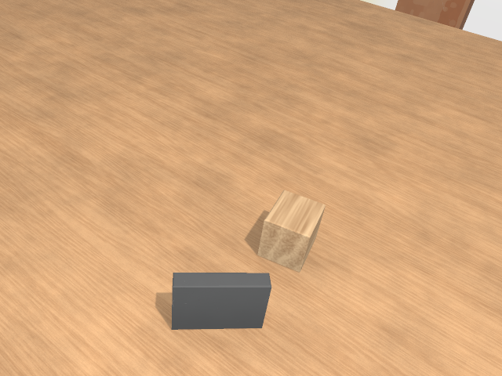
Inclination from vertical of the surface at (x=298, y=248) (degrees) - 0°
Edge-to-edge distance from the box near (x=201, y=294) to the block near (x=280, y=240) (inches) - 2 in
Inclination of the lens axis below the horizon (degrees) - 37°
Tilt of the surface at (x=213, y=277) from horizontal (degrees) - 0°
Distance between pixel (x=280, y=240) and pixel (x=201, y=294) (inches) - 4 in
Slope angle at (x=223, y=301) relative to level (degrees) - 90°
